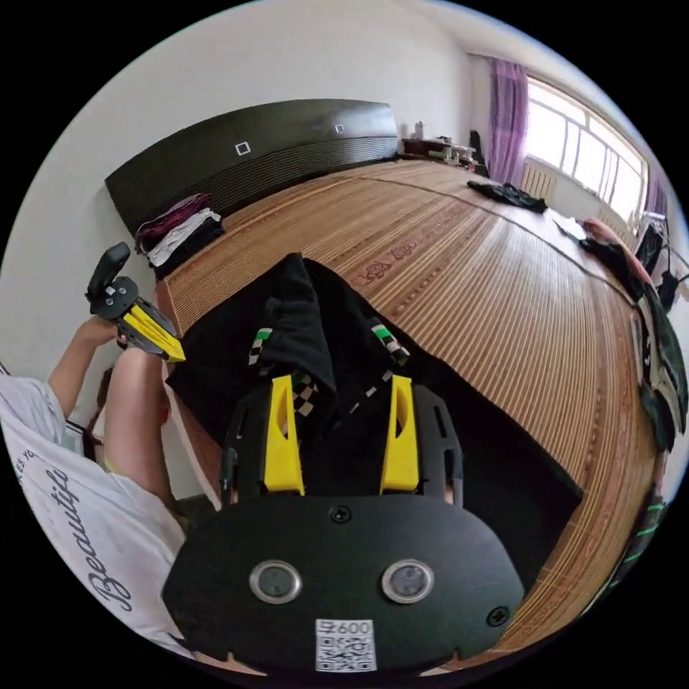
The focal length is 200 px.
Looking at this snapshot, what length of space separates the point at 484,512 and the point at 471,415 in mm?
144

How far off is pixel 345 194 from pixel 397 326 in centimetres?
74.3

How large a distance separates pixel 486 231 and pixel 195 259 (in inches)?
41.63

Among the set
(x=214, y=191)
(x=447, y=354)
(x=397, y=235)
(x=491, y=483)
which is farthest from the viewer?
(x=214, y=191)

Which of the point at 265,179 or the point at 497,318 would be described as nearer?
the point at 497,318

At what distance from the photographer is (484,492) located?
0.649 ft

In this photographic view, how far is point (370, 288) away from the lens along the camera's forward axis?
411 millimetres

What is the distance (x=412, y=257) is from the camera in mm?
450

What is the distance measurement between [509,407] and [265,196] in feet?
5.110

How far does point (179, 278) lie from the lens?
0.578m

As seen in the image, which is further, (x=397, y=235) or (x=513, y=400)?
(x=397, y=235)

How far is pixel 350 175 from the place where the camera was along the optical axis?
91.3cm

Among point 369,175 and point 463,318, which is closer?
point 463,318

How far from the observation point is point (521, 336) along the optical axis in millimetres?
309

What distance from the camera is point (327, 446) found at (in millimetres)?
251

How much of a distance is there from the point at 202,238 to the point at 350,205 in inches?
24.25

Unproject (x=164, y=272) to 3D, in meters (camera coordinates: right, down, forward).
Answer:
(-0.712, -0.332, 0.602)

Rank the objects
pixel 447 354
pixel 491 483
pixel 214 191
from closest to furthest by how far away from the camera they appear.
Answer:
1. pixel 491 483
2. pixel 447 354
3. pixel 214 191

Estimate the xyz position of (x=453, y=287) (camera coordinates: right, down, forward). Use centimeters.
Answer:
(24.7, -14.4, 38.7)

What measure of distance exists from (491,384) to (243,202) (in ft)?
4.895

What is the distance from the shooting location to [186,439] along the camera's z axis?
11.62 inches

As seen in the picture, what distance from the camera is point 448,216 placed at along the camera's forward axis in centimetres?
55.3

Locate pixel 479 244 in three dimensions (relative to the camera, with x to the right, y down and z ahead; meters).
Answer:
(0.407, -0.320, 0.460)
